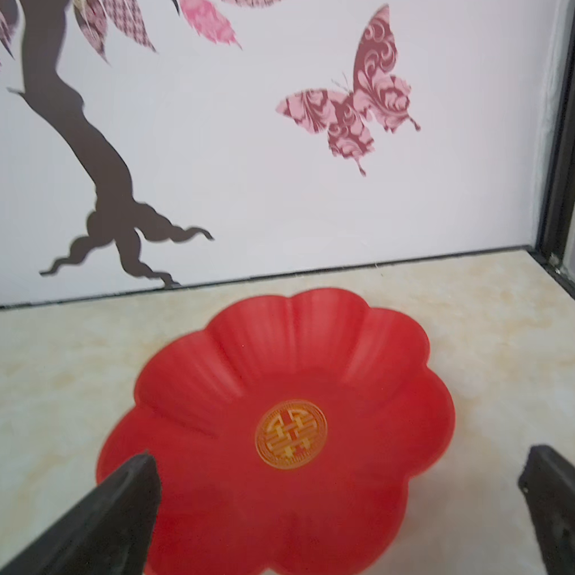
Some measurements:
Question: Left or right of the gripper: the fruit bowl at (284, 352)?
Answer: left

Question: Along the approach direction, how far must the gripper still advance to reach the fruit bowl at (284, 352)?
Answer: 24.1 centimeters

